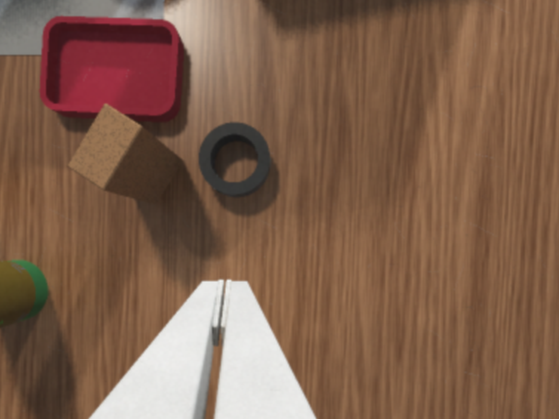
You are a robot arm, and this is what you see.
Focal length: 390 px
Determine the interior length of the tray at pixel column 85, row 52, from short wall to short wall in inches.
3
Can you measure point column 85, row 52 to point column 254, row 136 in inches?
5
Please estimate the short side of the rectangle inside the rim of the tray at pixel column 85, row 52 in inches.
2
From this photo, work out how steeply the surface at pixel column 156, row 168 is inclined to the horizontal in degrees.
90
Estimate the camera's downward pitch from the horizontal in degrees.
86
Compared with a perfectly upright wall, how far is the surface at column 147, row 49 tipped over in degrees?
90
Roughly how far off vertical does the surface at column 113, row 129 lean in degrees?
90
